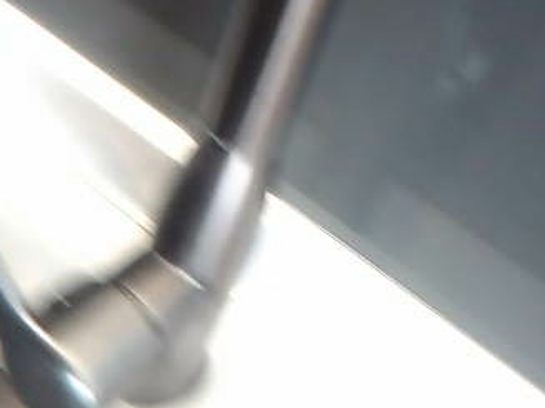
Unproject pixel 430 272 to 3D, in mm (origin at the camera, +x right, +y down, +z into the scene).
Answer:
(64, 28, 310)

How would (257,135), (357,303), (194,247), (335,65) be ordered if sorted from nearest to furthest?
(257,135) → (194,247) → (335,65) → (357,303)

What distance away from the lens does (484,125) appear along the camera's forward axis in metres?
0.26

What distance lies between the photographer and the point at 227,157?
223mm

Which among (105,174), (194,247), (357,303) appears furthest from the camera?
(105,174)

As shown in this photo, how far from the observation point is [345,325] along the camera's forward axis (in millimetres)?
330

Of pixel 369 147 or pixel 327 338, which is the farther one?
pixel 327 338

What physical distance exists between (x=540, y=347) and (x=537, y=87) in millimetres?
109

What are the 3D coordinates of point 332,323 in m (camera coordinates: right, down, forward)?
(0.026, 0.053, 0.334)

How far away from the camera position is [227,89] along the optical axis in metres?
0.21

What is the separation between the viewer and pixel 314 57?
207 millimetres

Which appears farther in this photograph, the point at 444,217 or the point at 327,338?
the point at 327,338

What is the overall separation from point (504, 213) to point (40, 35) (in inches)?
9.41

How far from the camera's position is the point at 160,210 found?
0.25 meters

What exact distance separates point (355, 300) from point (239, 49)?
151mm

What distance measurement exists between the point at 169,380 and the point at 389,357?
0.306ft

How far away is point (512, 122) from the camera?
256 millimetres

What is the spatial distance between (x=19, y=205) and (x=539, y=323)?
241 millimetres

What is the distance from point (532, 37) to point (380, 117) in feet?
0.21

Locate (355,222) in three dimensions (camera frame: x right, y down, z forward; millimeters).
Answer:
(35, 8, 319)

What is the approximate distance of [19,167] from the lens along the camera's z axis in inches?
15.11

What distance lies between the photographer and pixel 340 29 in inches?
10.87

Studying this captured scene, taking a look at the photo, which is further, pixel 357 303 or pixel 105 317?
pixel 357 303
